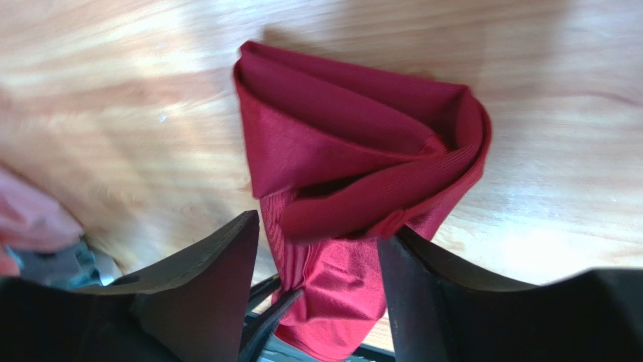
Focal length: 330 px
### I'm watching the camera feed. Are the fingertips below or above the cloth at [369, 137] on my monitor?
below

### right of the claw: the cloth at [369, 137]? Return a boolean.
true

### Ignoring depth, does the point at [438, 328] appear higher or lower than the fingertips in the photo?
lower

